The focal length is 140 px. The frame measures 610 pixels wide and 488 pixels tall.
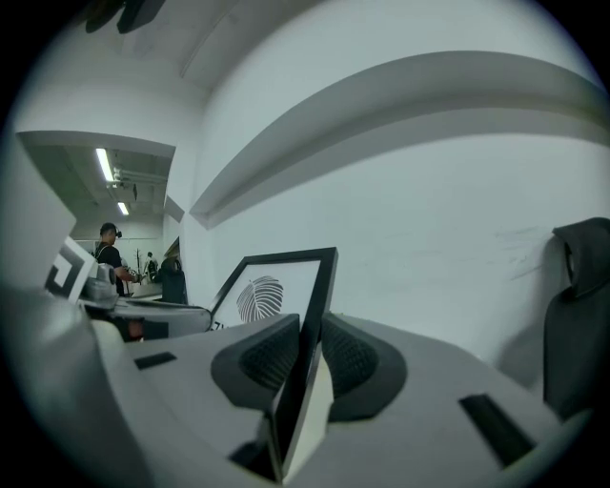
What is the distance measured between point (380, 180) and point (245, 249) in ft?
2.224

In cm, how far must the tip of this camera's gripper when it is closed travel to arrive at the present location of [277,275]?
5.6

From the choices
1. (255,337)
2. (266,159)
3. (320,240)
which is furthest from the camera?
(266,159)

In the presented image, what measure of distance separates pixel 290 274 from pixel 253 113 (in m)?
0.639

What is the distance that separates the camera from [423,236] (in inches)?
11.99

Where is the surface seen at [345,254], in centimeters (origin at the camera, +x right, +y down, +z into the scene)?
(10.6, 3.5, 42.2)

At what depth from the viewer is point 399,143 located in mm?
316

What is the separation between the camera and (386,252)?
1.173 ft

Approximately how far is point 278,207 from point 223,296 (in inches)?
18.39

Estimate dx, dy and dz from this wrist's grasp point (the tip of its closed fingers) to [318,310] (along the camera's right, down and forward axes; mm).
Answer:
(14, 6, 10)

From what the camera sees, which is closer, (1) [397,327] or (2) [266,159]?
(1) [397,327]

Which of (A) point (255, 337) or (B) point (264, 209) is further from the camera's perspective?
(B) point (264, 209)

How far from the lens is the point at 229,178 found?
0.629 metres

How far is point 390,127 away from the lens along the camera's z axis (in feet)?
1.061

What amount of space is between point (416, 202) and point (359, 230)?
0.170m

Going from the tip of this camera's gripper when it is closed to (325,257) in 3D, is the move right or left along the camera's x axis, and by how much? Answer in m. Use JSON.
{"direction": "right", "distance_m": 0.023}

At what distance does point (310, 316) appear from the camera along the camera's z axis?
115mm

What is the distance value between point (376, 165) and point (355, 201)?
12.1cm

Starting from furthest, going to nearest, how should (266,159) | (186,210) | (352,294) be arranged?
(186,210)
(266,159)
(352,294)

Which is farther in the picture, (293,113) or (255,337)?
(293,113)

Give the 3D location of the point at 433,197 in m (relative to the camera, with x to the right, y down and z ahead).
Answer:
(0.308, -0.111, 0.286)

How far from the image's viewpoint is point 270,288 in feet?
0.477

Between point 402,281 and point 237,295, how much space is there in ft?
1.238

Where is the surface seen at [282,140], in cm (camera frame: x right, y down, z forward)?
(-9.9, -36.4, 44.6)

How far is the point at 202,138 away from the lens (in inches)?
33.04

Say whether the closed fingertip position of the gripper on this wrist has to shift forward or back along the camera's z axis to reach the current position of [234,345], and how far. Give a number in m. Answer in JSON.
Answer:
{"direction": "back", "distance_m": 0.048}

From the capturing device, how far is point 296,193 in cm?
51.9
